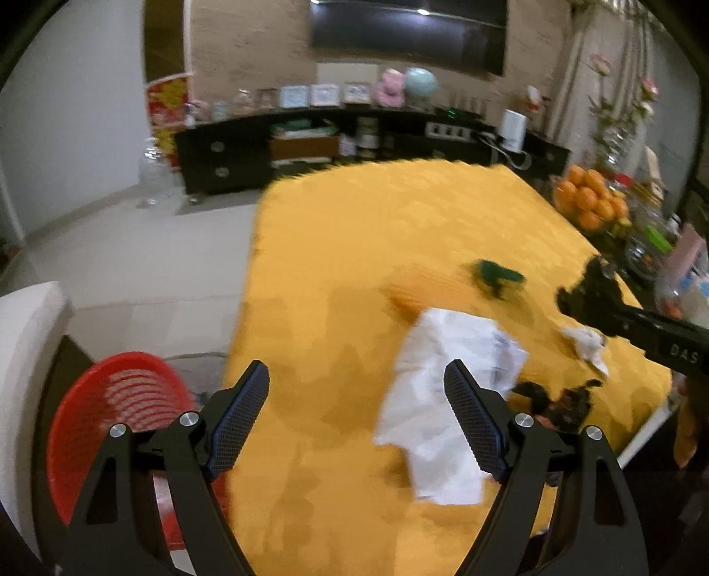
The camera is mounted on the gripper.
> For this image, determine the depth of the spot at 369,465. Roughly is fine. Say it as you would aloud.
one hundred sixty-three millimetres
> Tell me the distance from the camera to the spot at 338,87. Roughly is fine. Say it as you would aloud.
one thousand sixty-three millimetres
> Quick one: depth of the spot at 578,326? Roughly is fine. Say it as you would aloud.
two hundred fifty-six millimetres
